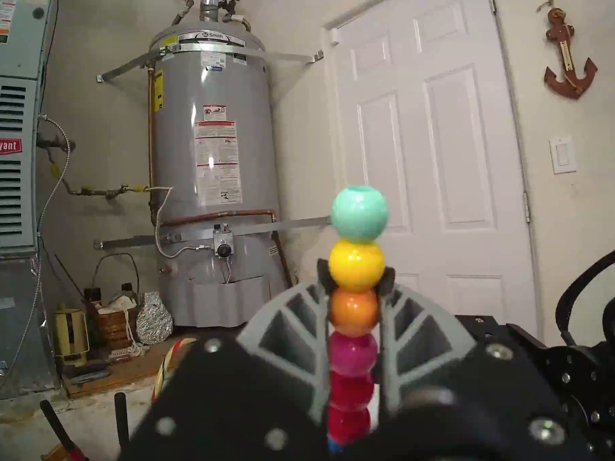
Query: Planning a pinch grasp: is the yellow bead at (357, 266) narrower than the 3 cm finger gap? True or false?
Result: True.
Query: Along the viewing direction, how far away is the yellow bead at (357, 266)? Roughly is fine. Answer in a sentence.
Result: The camera sees the yellow bead at (357, 266) at a depth of 9 cm.
